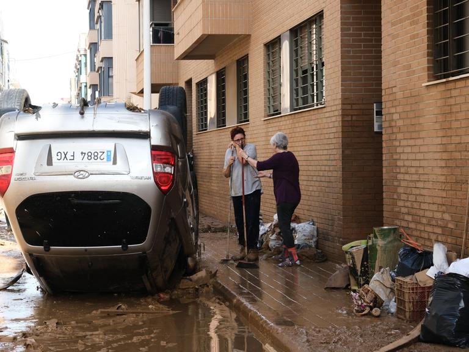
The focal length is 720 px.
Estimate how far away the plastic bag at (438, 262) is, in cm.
616.8
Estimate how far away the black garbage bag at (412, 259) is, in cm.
656.2
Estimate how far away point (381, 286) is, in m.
6.734
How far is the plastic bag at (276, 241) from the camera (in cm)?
1102.3
